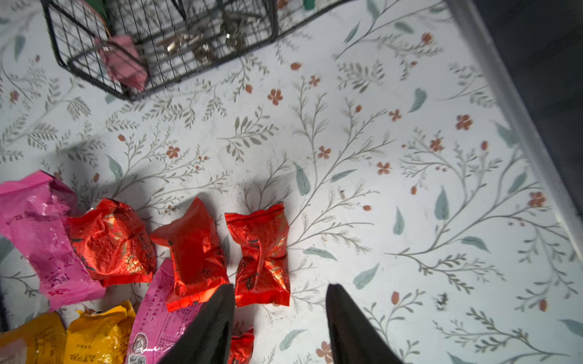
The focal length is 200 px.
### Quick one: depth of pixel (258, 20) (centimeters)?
Around 22.7cm.

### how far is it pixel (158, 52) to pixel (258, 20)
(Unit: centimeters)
Around 11.7cm.

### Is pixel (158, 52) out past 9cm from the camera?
Yes.

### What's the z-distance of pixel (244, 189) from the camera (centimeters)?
Around 22.0cm.

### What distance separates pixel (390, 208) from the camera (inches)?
Around 8.3in.

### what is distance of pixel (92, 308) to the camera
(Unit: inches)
Around 8.6in.

